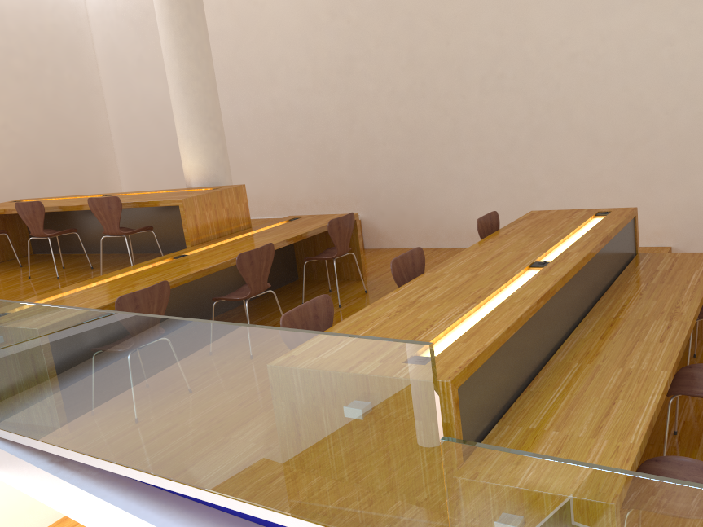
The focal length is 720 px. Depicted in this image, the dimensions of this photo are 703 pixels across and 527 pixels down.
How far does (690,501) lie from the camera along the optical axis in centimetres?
186

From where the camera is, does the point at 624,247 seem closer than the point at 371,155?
Yes

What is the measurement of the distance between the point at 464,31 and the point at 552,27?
0.84 m

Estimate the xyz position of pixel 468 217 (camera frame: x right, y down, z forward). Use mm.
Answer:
(1174, -456, 7188)

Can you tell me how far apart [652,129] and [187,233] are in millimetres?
3981

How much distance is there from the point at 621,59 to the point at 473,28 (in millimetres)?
1386

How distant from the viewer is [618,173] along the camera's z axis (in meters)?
6.32

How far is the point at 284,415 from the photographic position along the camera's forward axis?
270cm

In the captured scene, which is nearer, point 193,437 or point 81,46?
point 193,437

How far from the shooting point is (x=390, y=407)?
7.82 feet

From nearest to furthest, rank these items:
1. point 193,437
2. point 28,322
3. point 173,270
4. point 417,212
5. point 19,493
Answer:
point 193,437
point 28,322
point 173,270
point 417,212
point 19,493

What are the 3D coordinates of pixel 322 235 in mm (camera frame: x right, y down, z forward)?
(-265, -252, 6584)

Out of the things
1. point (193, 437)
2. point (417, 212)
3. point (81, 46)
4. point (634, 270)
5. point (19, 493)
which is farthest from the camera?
point (81, 46)

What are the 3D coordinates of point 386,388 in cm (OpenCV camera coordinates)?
(12, 41, 237)

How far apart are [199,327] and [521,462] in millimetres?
1364

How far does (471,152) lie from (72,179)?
16.7 feet

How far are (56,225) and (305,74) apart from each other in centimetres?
308

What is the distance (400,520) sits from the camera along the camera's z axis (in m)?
2.48

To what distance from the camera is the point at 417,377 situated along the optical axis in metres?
2.29

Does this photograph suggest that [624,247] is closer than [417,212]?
Yes

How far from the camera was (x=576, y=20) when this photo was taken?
620cm

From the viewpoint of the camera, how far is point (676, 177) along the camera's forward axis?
6084 millimetres

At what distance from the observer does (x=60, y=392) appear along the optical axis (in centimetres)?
362
